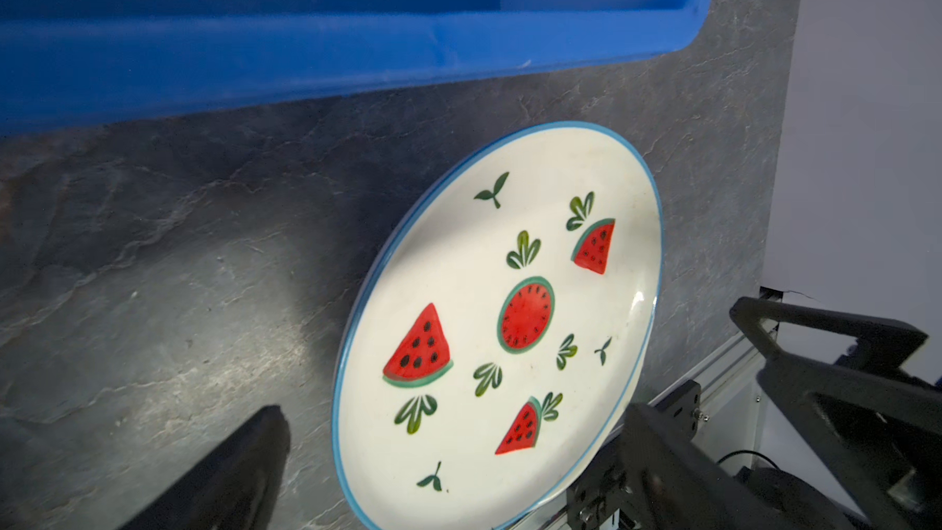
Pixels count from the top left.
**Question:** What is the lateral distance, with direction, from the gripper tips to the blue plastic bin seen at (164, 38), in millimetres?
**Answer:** left: 42

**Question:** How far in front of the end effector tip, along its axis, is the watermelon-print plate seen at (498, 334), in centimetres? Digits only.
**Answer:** 7.5

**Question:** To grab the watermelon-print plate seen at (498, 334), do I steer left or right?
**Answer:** right

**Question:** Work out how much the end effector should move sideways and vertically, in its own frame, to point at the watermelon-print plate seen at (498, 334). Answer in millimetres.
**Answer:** right: 28; down: 38

